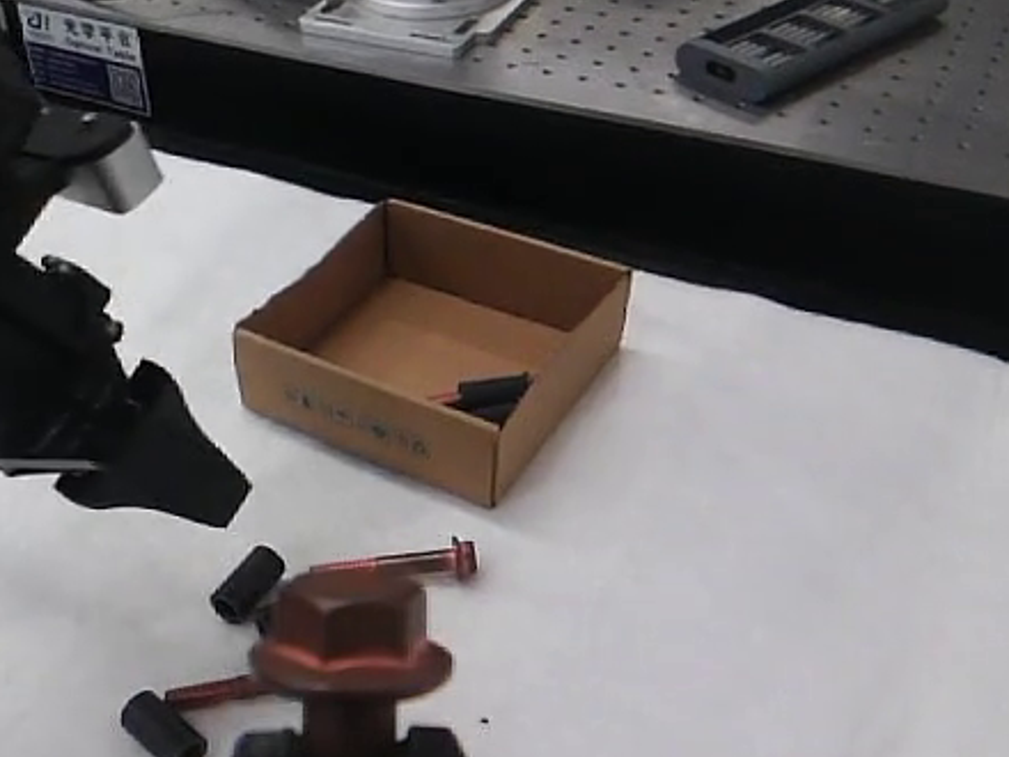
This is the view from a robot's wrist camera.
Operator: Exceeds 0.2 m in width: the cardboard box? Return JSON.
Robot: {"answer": false}
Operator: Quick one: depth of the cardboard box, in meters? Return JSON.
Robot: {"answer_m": 0.651}
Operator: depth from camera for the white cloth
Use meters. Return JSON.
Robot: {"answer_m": 0.452}
